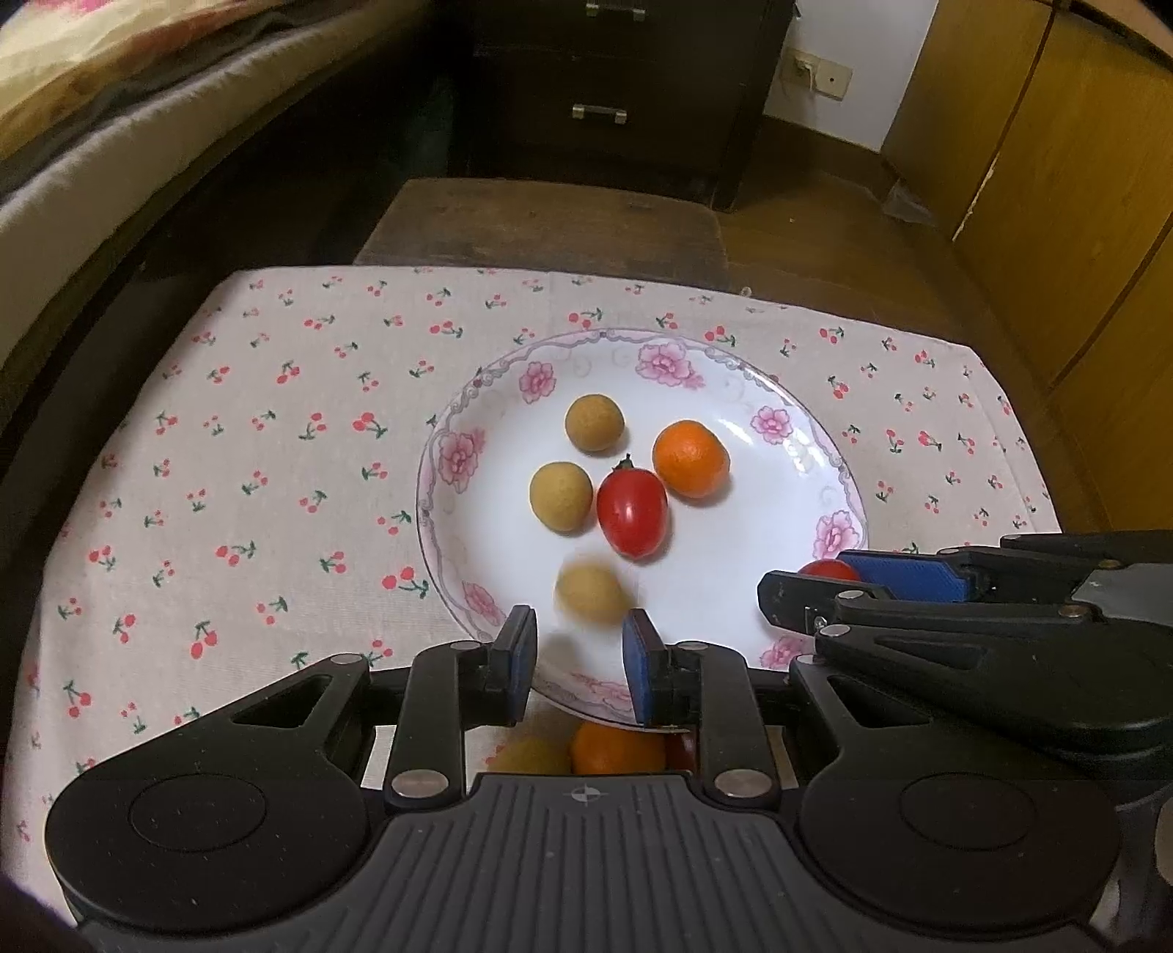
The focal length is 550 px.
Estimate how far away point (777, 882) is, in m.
0.043
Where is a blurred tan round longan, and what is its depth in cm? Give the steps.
Pixel: (592, 592)
Edge pixels: (575, 620), (610, 567)
Span in pixels = sqrt((610 - 575)^2 + (620 - 567)^2) = 64 px
Physical span ≈ 2.5 cm
Distance from the camera = focal length * physical span / span in pixels = 550 * 2.5 / 64 = 21.5 cm
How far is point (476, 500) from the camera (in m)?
0.227
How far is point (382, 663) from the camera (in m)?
0.198
